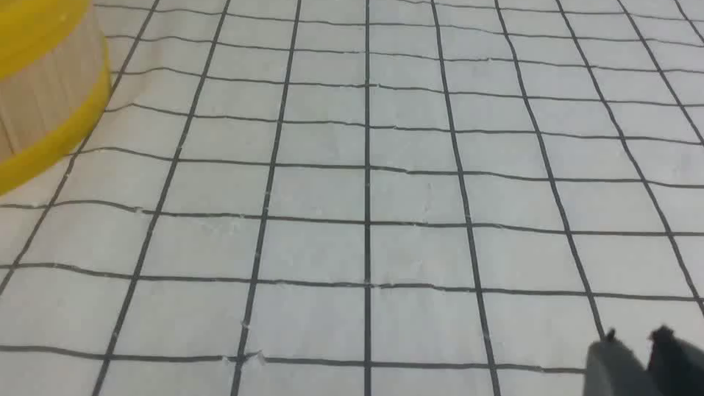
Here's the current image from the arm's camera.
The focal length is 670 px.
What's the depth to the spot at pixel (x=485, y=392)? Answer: The spot at pixel (x=485, y=392) sits about 25 cm away.
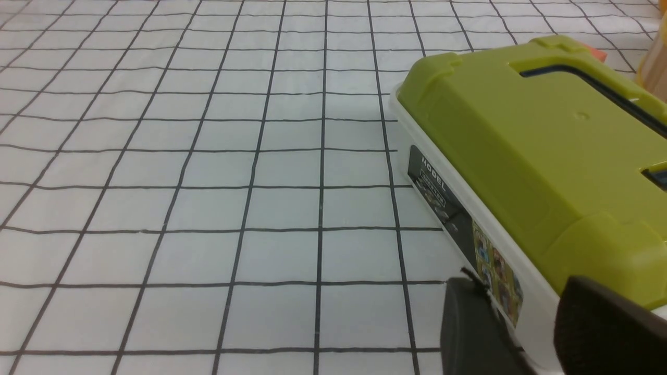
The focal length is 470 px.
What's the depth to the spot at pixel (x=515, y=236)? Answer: The spot at pixel (x=515, y=236) sits about 24 cm away.
